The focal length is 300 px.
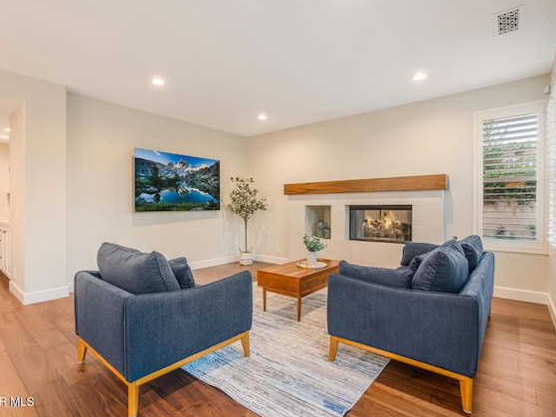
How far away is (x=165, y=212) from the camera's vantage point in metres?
5.27

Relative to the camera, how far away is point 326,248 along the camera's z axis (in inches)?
211

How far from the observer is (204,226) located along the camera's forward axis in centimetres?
588

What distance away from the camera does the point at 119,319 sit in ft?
5.52

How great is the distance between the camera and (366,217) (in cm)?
527

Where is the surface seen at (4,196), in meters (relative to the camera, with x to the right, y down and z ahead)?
(-5.42, -0.24, 6.01)

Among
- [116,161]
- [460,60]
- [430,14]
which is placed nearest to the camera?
[430,14]

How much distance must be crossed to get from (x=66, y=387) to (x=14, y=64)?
11.1 feet

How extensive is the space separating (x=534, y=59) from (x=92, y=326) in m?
4.81

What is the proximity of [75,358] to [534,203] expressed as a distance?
5061 millimetres

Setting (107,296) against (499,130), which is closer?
(107,296)

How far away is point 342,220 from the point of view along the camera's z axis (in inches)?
204

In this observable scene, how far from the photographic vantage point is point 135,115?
4864mm

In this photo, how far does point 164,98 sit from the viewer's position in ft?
14.2

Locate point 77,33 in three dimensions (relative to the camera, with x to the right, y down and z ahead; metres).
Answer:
(-1.80, -1.57, 2.71)

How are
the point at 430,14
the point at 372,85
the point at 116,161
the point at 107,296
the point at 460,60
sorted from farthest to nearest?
the point at 116,161 > the point at 372,85 > the point at 460,60 > the point at 430,14 > the point at 107,296

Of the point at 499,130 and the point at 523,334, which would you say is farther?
the point at 499,130

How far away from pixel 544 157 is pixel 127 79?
16.7ft

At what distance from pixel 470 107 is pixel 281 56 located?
9.02 feet

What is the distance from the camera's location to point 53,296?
381 centimetres

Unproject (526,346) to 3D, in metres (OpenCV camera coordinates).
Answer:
(2.13, 1.18, 2.57)

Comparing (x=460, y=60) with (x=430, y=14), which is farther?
(x=460, y=60)

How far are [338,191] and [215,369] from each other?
364 centimetres
